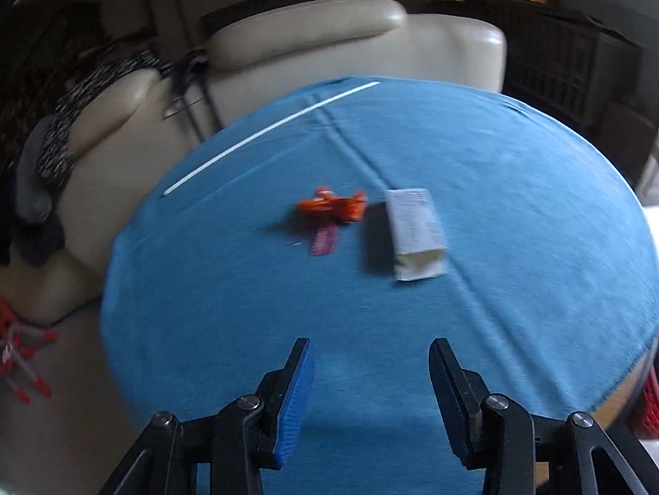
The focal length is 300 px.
1. In a coordinate system for this image where y increases upward, would the white strip get a lower y value than the orange wrapper?
No
2. If the camera's far clipping plane were pulled steadily inward, which of the white strip or the orange wrapper would get clipped first?
The white strip
